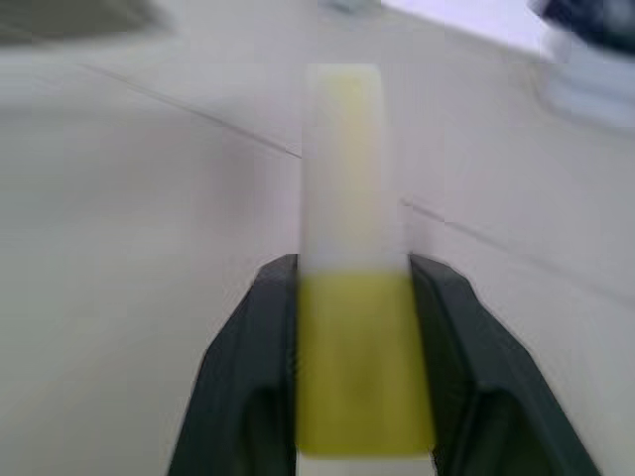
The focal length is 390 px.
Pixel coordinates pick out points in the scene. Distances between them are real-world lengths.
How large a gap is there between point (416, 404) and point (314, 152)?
65 millimetres

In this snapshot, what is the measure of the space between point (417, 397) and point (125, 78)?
0.931 feet

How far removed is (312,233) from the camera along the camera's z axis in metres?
0.089

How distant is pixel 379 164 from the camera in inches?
3.94

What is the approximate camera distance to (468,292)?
0.072 metres

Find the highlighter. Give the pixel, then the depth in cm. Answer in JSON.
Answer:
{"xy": [350, 268], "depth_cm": 8.1}

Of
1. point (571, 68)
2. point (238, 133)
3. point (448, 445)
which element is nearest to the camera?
point (448, 445)

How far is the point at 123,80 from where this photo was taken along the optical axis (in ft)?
0.875

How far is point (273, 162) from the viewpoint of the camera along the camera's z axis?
0.224 m

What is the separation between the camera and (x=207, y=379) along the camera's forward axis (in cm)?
6.0

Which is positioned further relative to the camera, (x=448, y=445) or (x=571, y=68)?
(x=571, y=68)

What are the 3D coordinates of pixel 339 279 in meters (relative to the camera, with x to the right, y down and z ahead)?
(0.005, 0.008, 0.080)

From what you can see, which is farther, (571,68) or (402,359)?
(571,68)

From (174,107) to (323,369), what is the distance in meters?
0.231

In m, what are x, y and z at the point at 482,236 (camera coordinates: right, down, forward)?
(0.087, -0.001, 0.201)

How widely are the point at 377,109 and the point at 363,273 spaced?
0.175 feet

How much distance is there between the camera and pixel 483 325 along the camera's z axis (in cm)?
6.5

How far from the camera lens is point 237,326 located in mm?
67
